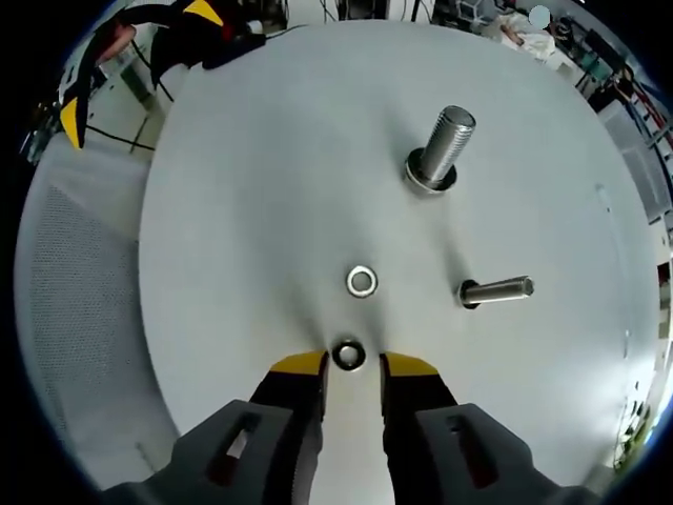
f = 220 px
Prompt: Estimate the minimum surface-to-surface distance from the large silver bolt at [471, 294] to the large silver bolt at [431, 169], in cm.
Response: ~5.7 cm

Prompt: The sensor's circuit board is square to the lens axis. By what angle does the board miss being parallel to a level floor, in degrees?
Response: ~15 degrees

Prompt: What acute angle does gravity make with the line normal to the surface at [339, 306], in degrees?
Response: ~0 degrees

